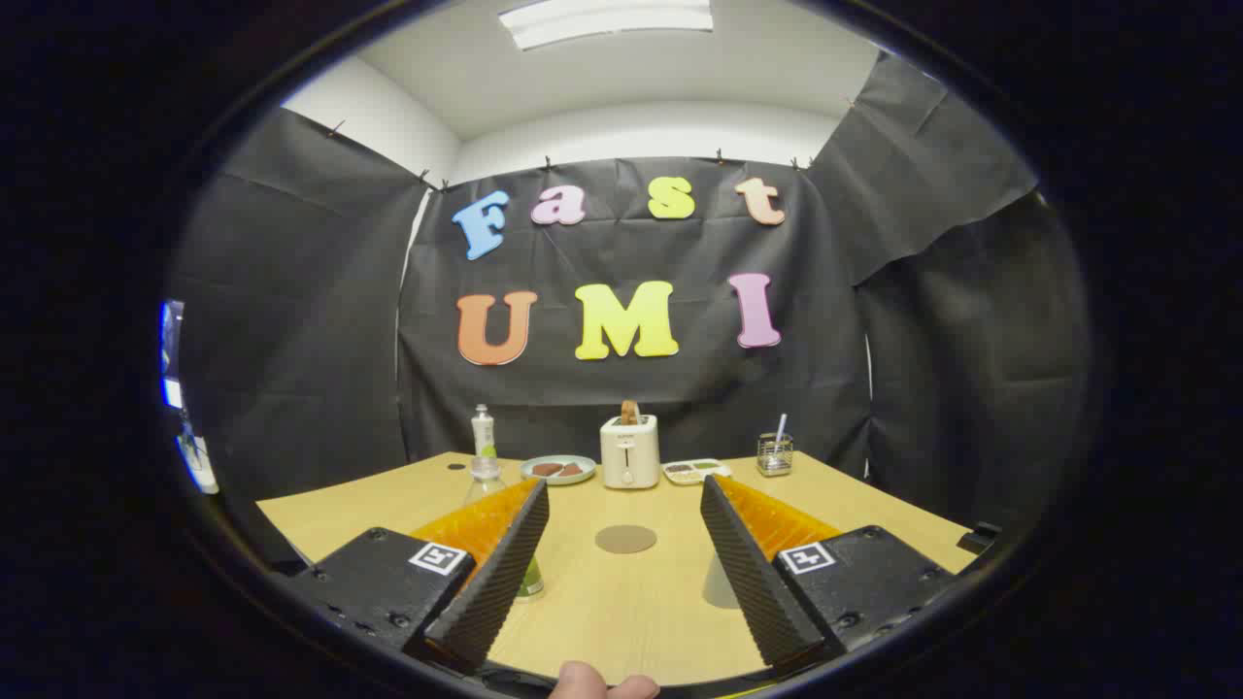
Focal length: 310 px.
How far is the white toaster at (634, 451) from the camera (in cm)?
65.7
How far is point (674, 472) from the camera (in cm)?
68.8
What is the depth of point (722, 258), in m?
1.035
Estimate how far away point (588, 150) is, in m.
1.172
